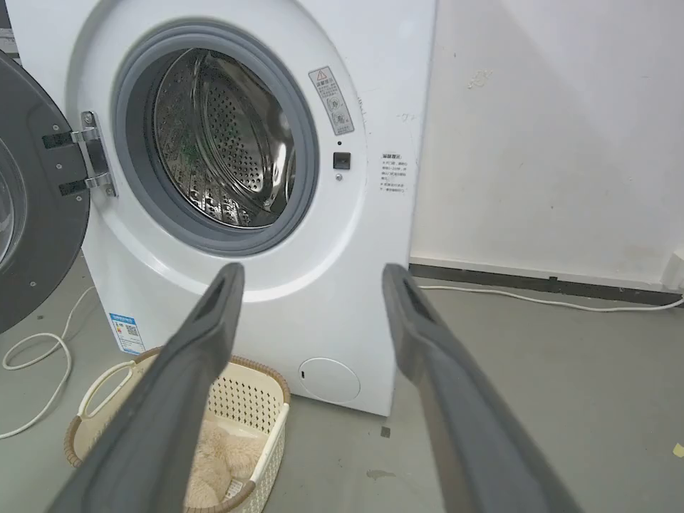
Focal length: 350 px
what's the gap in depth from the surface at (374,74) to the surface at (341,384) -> approximately 0.242 m
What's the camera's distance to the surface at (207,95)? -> approximately 0.698 m
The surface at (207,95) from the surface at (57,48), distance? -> approximately 0.286 m
